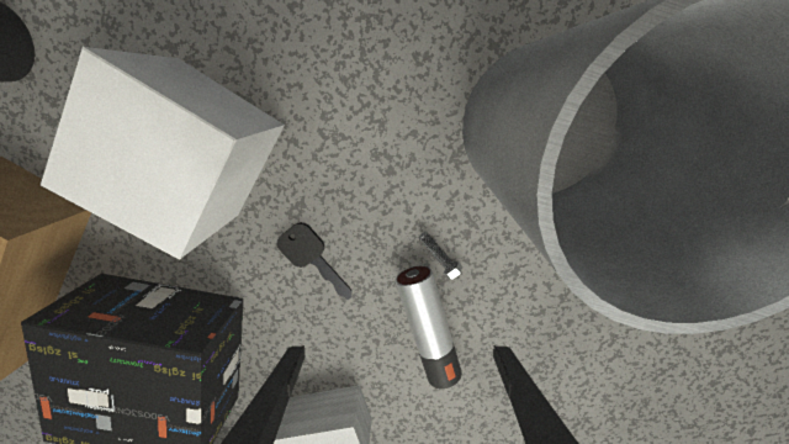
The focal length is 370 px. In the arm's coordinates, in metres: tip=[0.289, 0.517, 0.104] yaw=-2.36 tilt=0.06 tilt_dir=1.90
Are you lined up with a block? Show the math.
Block: at (327, 418)
Spot straight below the gripper: (402, 255)
Error right in the image ~ -0.044 m
Error up in the image ~ -0.096 m
Image right, in the arm's axes = (cos(yaw), sin(yaw)) = (cos(-2.36), sin(-2.36)) = (-0.710, -0.704)
Image up, in the arm's axes = (-sin(yaw), cos(yaw)) = (0.704, -0.710)
Move = error right * image right + error up * image up = -0.044 * (-0.710, -0.704) + (-0.096) * (0.704, -0.710) = (-0.036, 0.099) m
Goal = tip + move = (0.289, 0.517) + (-0.036, 0.099) = (0.253, 0.616) m
Distance to move = sqrt((-0.036)**2 + 0.099**2) = 0.105 m
Lined up (within 0.02 m)? 0.105 >= 0.02, so no
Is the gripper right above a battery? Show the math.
Battery: at (429, 326)
Spot straight below the gripper: (402, 255)
Error right in the image ~ 0.015 m
Error up in the image ~ -0.032 m
Image right, in the arm's axes = (cos(yaw), sin(yaw)) = (cos(-2.36), sin(-2.36)) = (-0.710, -0.704)
Image up, in the arm's axes = (-sin(yaw), cos(yaw)) = (0.704, -0.710)
Move = error right * image right + error up * image up = 0.015 * (-0.710, -0.704) + (-0.032) * (0.704, -0.710) = (-0.033, 0.012) m
Goal = tip + move = (0.289, 0.517) + (-0.033, 0.012) = (0.256, 0.529) m
Distance to move = sqrt((-0.033)**2 + 0.012**2) = 0.035 m
Lined up (within 0.02 m)? 0.035 >= 0.02, so no
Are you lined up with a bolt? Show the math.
Bolt: at (441, 257)
Spot straight below the gripper: (402, 255)
Error right in the image ~ 0.022 m
Error up in the image ~ 0.002 m
Image right, in the arm's axes = (cos(yaw), sin(yaw)) = (cos(-2.36), sin(-2.36)) = (-0.710, -0.704)
Image up, in the arm's axes = (-sin(yaw), cos(yaw)) = (0.704, -0.710)
Move = error right * image right + error up * image up = 0.022 * (-0.710, -0.704) + 0.002 * (0.704, -0.710) = (-0.014, -0.017) m
Goal = tip + move = (0.289, 0.517) + (-0.014, -0.017) = (0.275, 0.500) m
Distance to move = sqrt((-0.014)**2 + (-0.017)**2) = 0.022 m
Lined up (within 0.02 m)? 0.022 >= 0.02, so no
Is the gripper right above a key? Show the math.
Key: at (310, 253)
Spot straight below the gripper: (402, 255)
Error right in the image ~ -0.051 m
Error up in the image ~ 0.003 m
Image right, in the arm's axes = (cos(yaw), sin(yaw)) = (cos(-2.36), sin(-2.36)) = (-0.710, -0.704)
Image up, in the arm's axes = (-sin(yaw), cos(yaw)) = (0.704, -0.710)
Move = error right * image right + error up * image up = -0.051 * (-0.710, -0.704) + 0.003 * (0.704, -0.710) = (0.038, 0.034) m
Goal = tip + move = (0.289, 0.517) + (0.038, 0.034) = (0.327, 0.551) m
Distance to move = sqrt(0.038**2 + 0.034**2) = 0.051 m
Lined up (within 0.02 m)? 0.051 >= 0.02, so no
